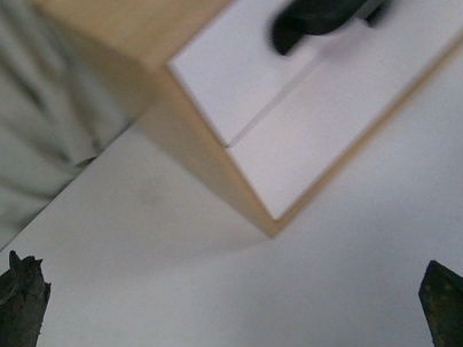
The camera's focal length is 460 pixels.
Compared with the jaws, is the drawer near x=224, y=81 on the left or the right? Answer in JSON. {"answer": "right"}
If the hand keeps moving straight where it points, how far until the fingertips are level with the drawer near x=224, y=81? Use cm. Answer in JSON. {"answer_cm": 21.0}
